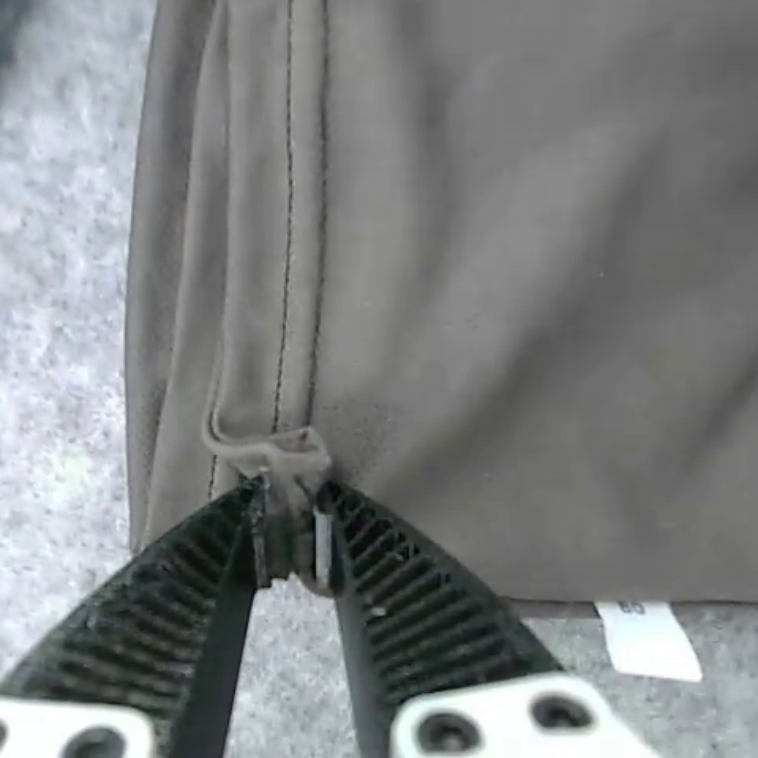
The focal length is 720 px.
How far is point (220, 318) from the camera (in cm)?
14.1
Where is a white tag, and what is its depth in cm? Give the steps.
Position in the image: (645, 635)
Edge pixels: (605, 641), (689, 641)
Span in pixels = 689 - 605 = 84 px
Real span ~ 2.0 cm
Distance from the camera = focal length * real span / span in pixels = 720 * 2.0 / 84 = 17.1 cm
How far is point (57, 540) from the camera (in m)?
0.15
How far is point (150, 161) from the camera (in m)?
0.14
